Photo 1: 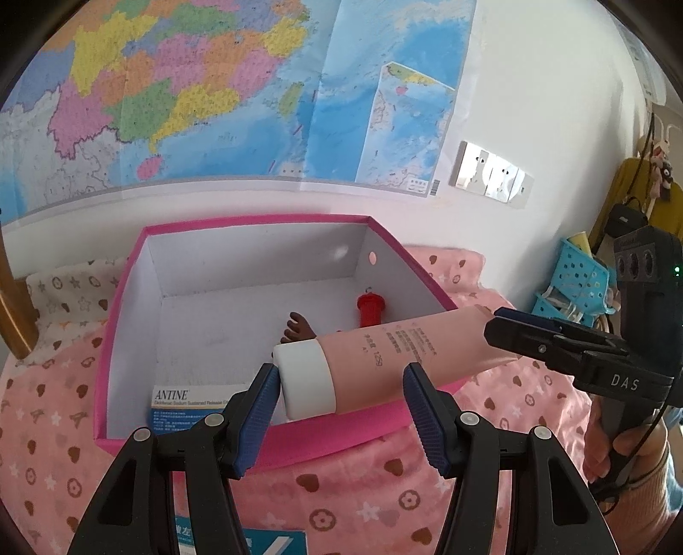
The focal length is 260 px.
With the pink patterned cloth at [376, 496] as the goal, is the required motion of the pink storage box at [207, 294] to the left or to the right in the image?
right
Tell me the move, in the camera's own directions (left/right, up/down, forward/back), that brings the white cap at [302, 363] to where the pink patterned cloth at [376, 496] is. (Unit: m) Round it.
right: 0.05; down: 0.14; forward: 0.06
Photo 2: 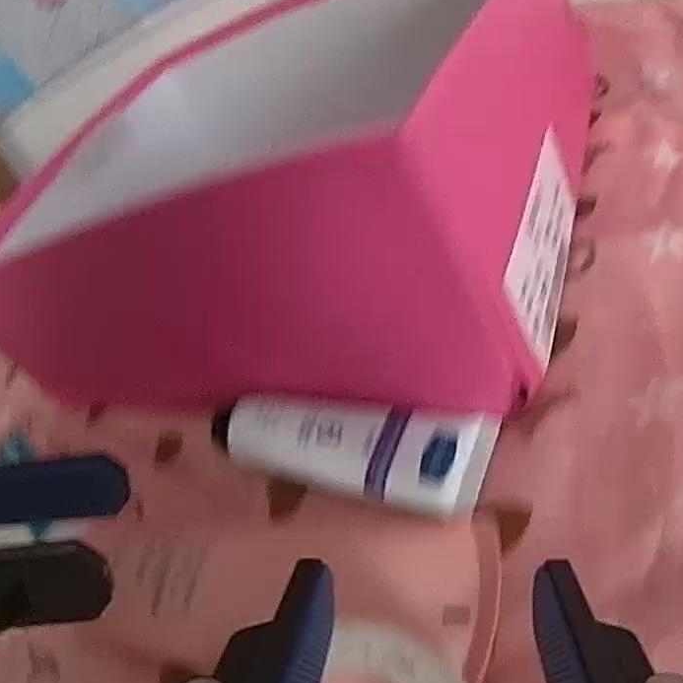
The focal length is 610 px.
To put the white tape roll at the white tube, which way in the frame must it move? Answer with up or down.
up
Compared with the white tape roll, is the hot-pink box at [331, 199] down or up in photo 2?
up
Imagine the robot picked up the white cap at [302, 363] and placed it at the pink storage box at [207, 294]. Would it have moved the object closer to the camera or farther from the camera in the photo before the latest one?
farther
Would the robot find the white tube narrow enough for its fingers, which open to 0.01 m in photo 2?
no
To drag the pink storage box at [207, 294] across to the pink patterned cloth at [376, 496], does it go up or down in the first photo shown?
down
